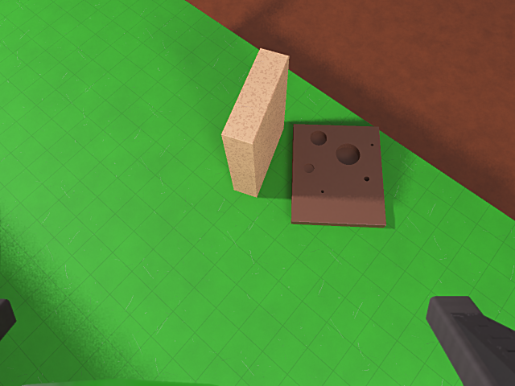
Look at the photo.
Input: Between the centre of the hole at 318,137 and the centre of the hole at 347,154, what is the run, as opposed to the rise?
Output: About 49 mm.
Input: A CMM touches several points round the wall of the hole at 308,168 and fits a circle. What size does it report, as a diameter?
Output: About 15 mm.
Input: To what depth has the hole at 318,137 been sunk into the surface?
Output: About 9 mm.
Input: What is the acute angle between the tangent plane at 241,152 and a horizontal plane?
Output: About 90 deg.
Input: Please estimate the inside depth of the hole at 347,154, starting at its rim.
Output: About 12 mm.
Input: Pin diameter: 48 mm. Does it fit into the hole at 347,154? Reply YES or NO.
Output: NO.
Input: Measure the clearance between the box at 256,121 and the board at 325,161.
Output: About 14 mm.
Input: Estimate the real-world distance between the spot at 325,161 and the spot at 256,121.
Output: About 176 mm.
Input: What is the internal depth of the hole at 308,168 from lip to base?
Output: About 3 mm.
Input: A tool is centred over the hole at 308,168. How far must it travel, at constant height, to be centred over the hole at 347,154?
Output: About 61 mm.
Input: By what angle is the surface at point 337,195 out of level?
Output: About 0 deg.
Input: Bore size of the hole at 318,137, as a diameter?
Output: About 25 mm.
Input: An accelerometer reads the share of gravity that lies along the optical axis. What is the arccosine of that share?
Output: About 21 deg.
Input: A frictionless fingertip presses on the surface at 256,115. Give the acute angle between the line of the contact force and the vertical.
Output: About 0 deg.
